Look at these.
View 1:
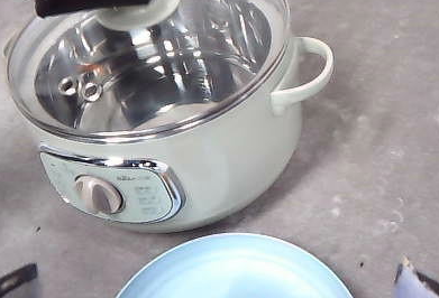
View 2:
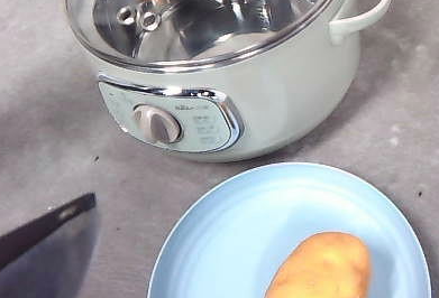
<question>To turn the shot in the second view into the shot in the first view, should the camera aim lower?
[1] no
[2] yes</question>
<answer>[1] no</answer>
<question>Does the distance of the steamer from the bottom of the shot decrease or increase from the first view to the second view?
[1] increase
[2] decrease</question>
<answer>[1] increase</answer>
